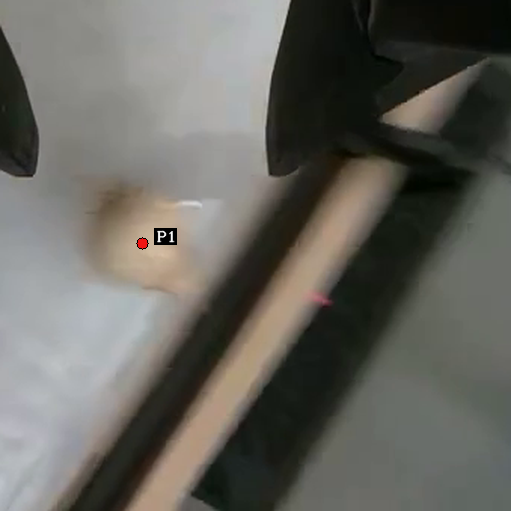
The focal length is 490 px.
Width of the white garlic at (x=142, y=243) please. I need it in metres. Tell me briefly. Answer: About 0.041 m, judging by the image.
